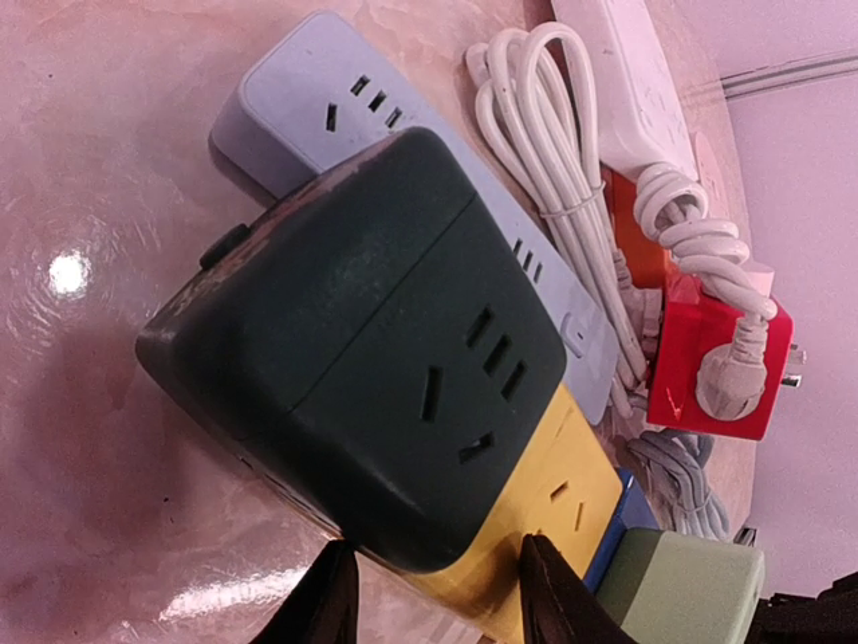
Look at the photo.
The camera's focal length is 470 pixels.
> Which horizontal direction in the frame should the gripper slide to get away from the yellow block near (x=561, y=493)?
left
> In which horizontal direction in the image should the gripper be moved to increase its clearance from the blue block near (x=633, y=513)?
left
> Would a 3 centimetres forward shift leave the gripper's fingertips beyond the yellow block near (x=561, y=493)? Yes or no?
yes
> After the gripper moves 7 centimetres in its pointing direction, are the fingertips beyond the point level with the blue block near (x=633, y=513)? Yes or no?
yes
